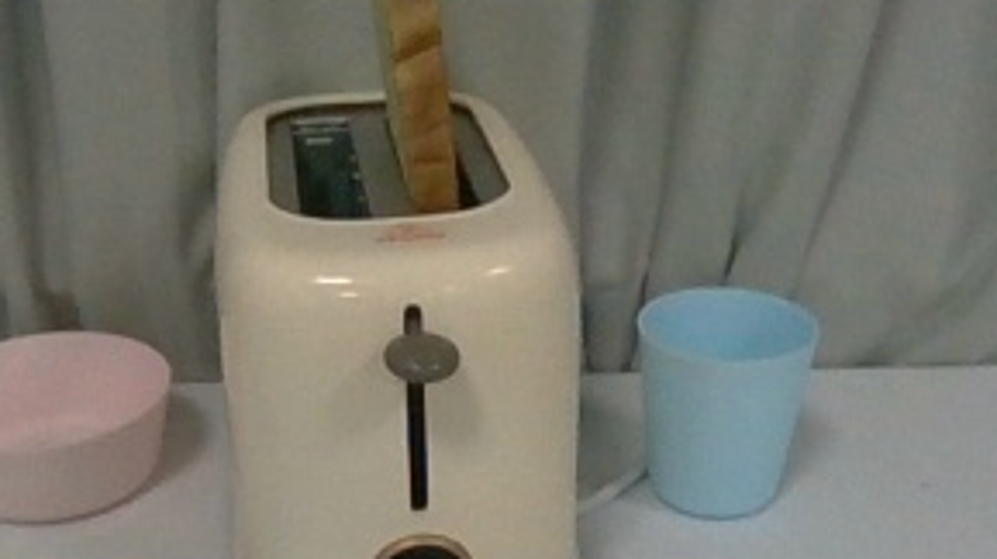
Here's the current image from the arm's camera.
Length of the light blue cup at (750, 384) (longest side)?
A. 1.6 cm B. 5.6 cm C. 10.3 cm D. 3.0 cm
C
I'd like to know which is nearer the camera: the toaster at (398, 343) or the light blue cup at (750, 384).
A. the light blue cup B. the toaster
B
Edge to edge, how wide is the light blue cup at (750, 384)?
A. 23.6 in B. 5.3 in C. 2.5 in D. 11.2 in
C
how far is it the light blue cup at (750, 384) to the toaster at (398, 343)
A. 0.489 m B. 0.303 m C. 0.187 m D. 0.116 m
C
